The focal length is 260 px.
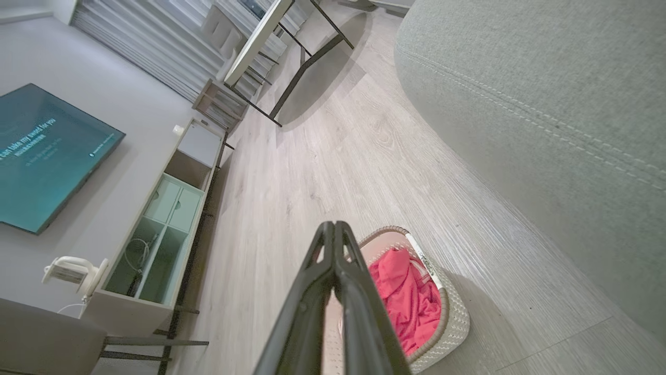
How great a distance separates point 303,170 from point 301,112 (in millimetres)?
643

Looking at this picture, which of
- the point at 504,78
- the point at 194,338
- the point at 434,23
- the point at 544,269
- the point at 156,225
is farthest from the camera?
the point at 156,225

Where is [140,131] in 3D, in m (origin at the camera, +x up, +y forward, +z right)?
(0.639, 2.951, -2.222)

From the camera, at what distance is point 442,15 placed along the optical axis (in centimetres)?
33.7

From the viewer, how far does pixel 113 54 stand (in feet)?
11.449

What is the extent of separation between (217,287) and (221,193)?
1.123m

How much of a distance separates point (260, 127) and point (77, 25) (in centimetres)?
316.4

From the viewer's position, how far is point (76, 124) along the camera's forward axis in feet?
7.659

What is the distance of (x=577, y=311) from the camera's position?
35.9 centimetres

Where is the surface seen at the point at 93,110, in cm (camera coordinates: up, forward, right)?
(80.9, 267.2, -253.9)

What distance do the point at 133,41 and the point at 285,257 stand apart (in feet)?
13.675

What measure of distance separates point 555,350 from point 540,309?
5.7 centimetres

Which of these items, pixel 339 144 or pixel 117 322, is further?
pixel 117 322

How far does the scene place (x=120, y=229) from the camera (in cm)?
209.6

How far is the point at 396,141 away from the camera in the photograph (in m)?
0.857

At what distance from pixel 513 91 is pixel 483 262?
366mm

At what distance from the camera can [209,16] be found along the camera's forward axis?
129.32 inches

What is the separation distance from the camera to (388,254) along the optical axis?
521 millimetres

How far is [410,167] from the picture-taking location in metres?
0.748

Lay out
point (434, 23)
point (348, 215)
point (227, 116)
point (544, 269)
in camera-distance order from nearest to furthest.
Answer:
point (434, 23) < point (544, 269) < point (348, 215) < point (227, 116)

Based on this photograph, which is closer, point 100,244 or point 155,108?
point 100,244

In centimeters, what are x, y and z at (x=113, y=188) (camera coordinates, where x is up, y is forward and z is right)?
(-1.4, 229.9, -198.3)
